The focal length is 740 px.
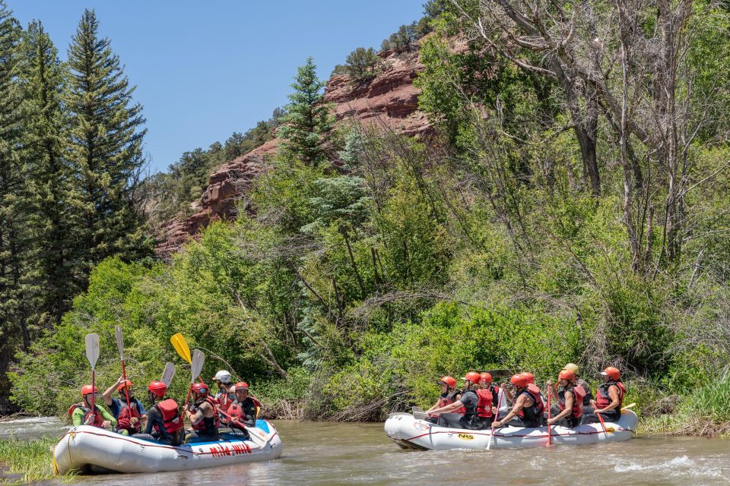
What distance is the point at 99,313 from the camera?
30.9 metres

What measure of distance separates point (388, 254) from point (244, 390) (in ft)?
29.7

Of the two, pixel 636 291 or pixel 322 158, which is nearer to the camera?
pixel 636 291

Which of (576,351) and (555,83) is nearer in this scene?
(576,351)

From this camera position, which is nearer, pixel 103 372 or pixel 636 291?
pixel 636 291

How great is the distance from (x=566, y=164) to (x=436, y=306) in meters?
6.62

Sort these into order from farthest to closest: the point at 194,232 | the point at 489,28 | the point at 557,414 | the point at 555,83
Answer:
1. the point at 194,232
2. the point at 555,83
3. the point at 489,28
4. the point at 557,414

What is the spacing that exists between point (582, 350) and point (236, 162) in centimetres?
4399

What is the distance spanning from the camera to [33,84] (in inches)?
1624

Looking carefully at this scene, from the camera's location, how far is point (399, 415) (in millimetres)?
13156

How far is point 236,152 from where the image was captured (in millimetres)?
64688

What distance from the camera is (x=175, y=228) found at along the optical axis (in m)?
58.4

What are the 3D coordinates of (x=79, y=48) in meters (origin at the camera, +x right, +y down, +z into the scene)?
(-16.52, -11.29, 42.84)

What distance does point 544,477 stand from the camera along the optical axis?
9688mm

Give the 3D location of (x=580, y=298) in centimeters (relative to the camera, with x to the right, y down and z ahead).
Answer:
(449, 116, 1543)

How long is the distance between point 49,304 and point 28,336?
265 cm

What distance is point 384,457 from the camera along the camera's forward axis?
12.4 meters

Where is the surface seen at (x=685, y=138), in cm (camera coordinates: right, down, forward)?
(731, -238, 1688)

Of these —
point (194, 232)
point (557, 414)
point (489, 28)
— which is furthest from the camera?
point (194, 232)

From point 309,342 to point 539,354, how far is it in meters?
9.53

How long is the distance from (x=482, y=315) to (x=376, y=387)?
336 cm

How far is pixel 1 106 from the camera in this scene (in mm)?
34781

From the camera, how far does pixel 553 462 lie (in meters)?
10.8
